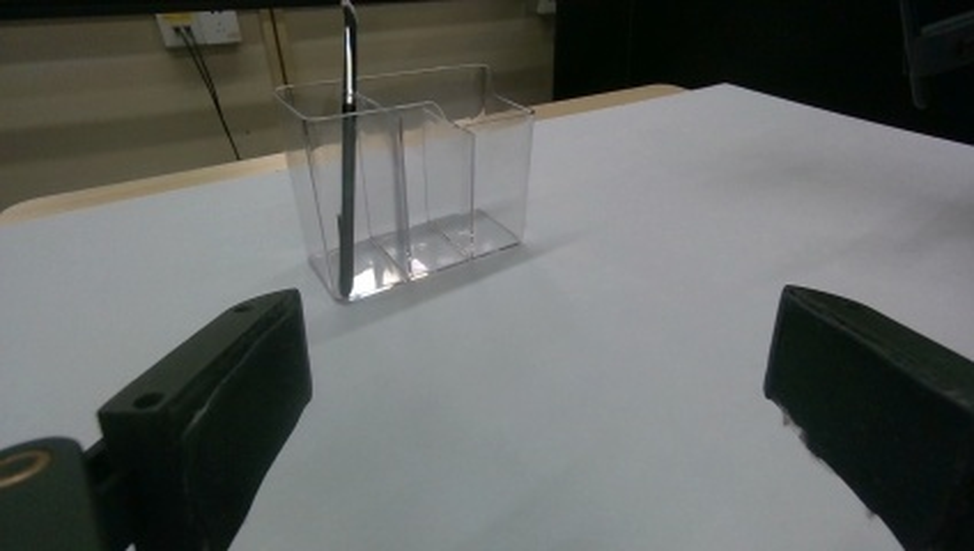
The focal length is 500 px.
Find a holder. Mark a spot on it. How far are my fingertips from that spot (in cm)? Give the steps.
Where the fingertips would meet: pixel (530, 308), depth ≈ 11.4 cm
Holder: pixel (442, 132), depth ≈ 24.9 cm
Forward = object depth − fingertip depth = 24.9 − 11.4 = 13.5 cm
Right of the fingertips ≈ -3.2 cm
Down from the fingertips ≈ -7.9 cm
Total distance = √(forward² + right² + down²) = √(13.5² + (-3.2)² + (-7.9)²) = 16.0 cm
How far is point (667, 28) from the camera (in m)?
1.348
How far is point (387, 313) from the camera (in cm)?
26.6
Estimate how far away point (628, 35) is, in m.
1.468
